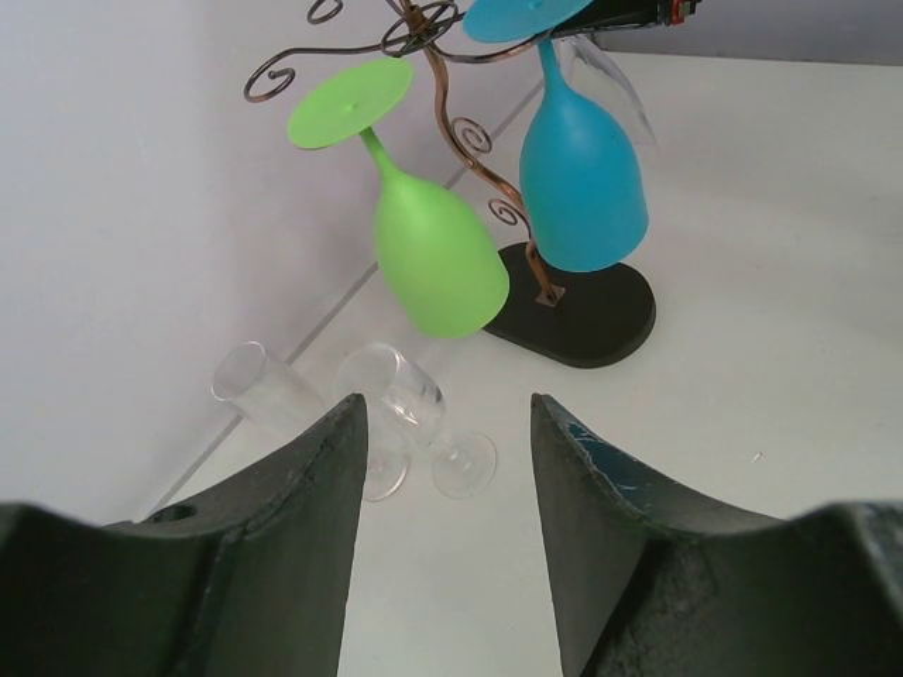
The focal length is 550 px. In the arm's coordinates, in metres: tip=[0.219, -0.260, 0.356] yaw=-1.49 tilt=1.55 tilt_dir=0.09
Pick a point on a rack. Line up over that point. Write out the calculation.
Rack: pixel (586, 303)
Spot straight below the gripper: (656, 628)
Error right in the image ≈ 0.001 m
Error up in the image ≈ 0.296 m
Image right, in the arm's axes = (cos(yaw), sin(yaw)) = (cos(-1.49), sin(-1.49)) = (0.081, -0.997)
Image up, in the arm's axes = (-sin(yaw), cos(yaw)) = (0.997, 0.081)
Move = error right × image right + error up × image up = 0.001 × (0.081, -0.997) + 0.296 × (0.997, 0.081) = (0.295, 0.023) m
New position = tip + move = (0.219, -0.260) + (0.295, 0.023) = (0.514, -0.237) m
Length of the move = √(0.295² + 0.023²) = 0.296 m
Lined up already (within 0.02 m)? 0.296 ≥ 0.02, so no
